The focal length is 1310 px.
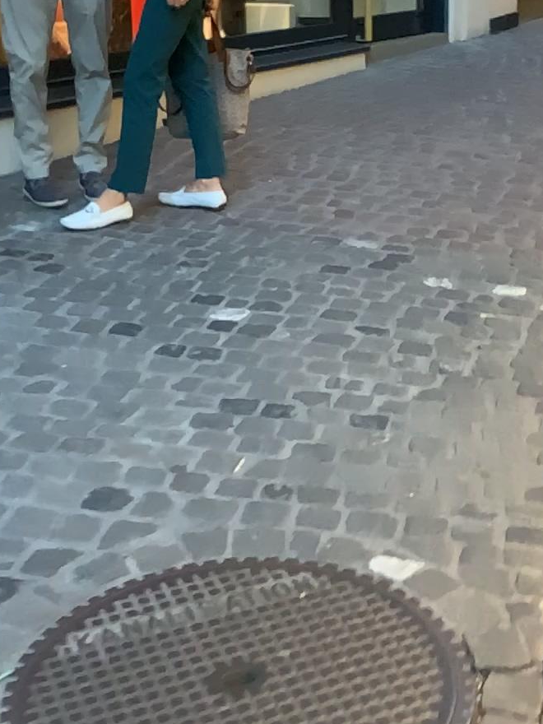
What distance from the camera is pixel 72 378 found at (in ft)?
10.7

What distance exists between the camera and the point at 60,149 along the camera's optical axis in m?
4.78

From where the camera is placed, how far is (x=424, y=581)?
7.91ft

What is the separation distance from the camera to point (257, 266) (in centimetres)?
405

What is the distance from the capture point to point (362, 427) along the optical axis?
3.00 metres

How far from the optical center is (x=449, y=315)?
3642mm

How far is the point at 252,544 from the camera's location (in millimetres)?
2555

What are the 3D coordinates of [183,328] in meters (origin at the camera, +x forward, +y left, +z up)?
(3.57, 0.24, 0.09)

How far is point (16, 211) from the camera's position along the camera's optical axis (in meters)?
4.68

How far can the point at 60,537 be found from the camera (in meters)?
2.58

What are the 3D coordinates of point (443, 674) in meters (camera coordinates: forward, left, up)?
(2.15, -0.28, -0.50)
